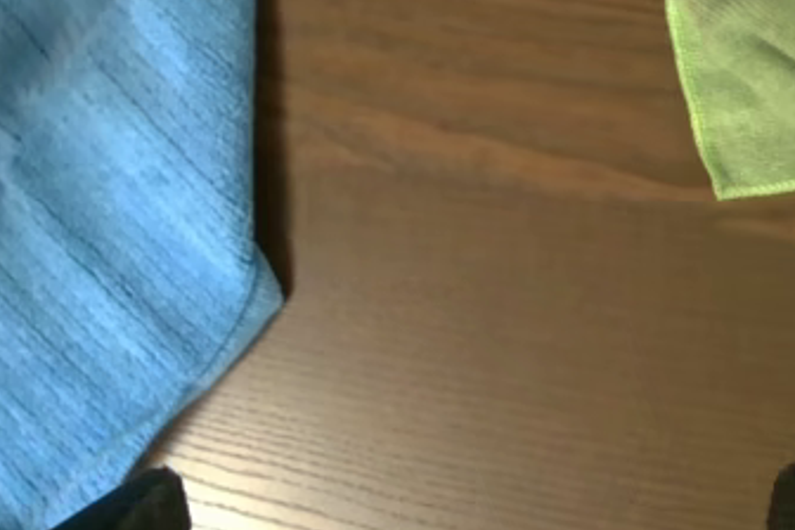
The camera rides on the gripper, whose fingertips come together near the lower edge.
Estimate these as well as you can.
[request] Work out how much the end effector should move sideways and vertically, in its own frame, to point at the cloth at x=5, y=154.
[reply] 208mm to the left, 34mm down
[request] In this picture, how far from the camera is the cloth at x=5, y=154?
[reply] 341mm
